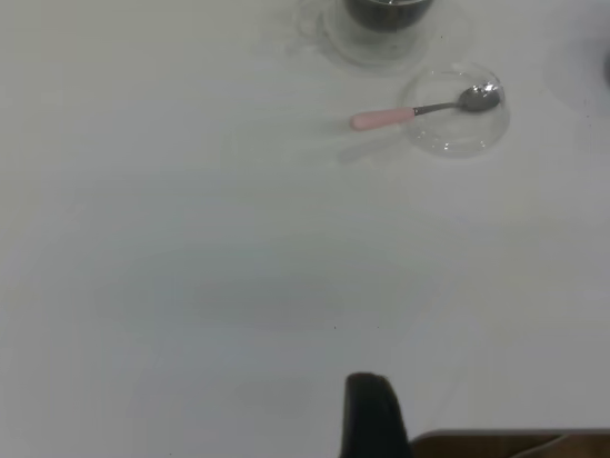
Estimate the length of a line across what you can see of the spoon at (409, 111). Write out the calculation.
True span: about 12.8 cm
Opposite edges: (350, 124), (499, 94)
Span in pixels = sqrt((499 - 350)^2 + (124 - 94)^2) = 152 px
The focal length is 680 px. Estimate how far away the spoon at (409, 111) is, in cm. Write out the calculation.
Distance = focal length * true span / span in pixels = 680 * 12.8 / 152 = 57.3 cm
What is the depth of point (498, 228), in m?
0.525
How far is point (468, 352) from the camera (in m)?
0.485
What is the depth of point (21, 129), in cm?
56.2
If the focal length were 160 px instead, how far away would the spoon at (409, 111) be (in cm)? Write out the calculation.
Distance = focal length * true span / span in pixels = 160 * 12.8 / 152 = 13.5 cm
